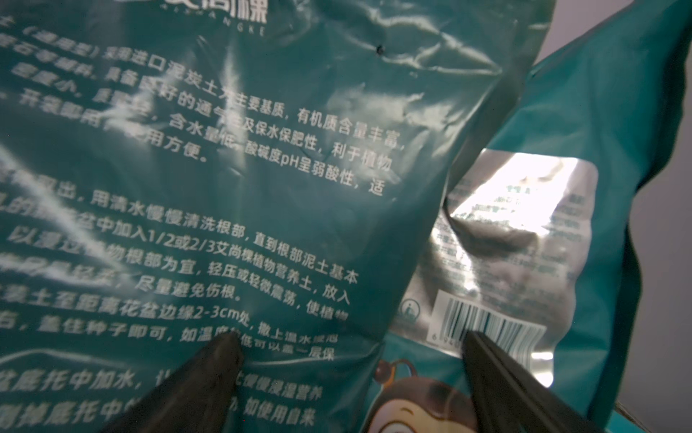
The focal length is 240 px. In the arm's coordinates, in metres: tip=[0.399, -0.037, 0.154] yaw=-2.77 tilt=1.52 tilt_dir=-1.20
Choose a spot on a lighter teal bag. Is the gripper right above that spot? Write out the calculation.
Lighter teal bag: pixel (599, 149)
Going straight down, the gripper lands at: (347, 350)
Error right in the picture ≈ 0.094 m
Error up in the picture ≈ 0.034 m
Picture right, in the arm's axes = (cos(yaw), sin(yaw)) = (cos(-2.77), sin(-2.77)) = (-0.932, -0.363)
Picture up, in the arm's axes = (-sin(yaw), cos(yaw)) = (0.363, -0.932)
Move = error right × picture right + error up × picture up = 0.094 × (-0.932, -0.363) + 0.034 × (0.363, -0.932) = (-0.075, -0.066) m
Goal = tip + move = (0.399, -0.037) + (-0.075, -0.066) = (0.324, -0.103) m
Length of the move = √((-0.075)² + (-0.066)²) = 0.100 m
Lined up (within 0.02 m)? 0.100 ≥ 0.02, so no
